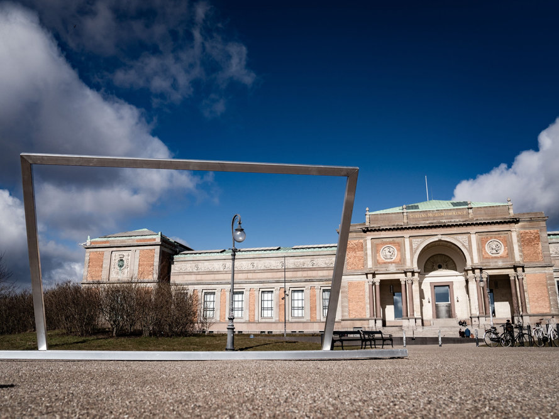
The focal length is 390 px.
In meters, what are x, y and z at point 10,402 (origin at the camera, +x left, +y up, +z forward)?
(2.76, -1.99, 3.95)

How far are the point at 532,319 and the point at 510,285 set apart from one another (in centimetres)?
322

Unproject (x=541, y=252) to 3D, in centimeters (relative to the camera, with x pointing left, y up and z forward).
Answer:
(-2245, -369, 3434)

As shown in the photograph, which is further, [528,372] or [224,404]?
[528,372]

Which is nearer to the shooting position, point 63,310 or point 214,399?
point 214,399

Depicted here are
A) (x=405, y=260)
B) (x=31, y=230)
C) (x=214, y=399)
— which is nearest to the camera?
(x=214, y=399)

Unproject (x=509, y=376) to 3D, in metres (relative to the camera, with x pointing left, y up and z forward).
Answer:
(-3.53, -2.58, 6.14)

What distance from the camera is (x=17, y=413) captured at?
3541mm

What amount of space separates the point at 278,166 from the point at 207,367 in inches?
171

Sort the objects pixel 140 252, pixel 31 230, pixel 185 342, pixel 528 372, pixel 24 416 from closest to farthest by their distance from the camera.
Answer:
1. pixel 24 416
2. pixel 528 372
3. pixel 31 230
4. pixel 185 342
5. pixel 140 252

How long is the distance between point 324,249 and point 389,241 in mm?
6863

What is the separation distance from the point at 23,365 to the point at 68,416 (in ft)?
18.3

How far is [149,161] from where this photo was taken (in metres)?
8.23

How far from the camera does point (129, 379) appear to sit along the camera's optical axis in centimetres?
562

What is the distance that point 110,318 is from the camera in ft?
72.2

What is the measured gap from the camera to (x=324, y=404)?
392 cm

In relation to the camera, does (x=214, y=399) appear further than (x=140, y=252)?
No

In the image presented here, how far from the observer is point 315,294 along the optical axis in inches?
1572

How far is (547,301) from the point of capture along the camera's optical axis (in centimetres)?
3333

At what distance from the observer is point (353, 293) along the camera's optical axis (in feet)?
123

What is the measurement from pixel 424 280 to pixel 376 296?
5111 mm

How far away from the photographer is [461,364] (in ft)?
27.3

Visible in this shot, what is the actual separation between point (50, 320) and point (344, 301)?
24.7 metres
